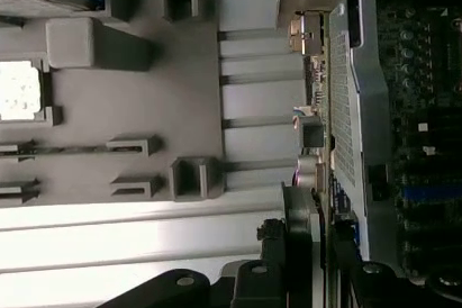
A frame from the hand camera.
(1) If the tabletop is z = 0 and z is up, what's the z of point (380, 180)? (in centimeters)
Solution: Approx. 16.7 centimeters
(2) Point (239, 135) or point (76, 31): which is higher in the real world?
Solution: Point (76, 31)
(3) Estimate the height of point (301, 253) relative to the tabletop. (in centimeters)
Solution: Approx. 26.7 centimeters
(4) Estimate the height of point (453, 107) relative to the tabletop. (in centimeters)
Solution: Approx. 1.9 centimeters
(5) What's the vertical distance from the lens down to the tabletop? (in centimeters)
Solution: Approx. 40.2 centimeters
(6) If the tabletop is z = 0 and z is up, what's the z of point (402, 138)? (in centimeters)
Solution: Approx. 1.8 centimeters
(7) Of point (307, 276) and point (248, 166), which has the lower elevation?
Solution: Point (248, 166)
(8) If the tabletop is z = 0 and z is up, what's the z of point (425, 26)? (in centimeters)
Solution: Approx. 1.9 centimeters
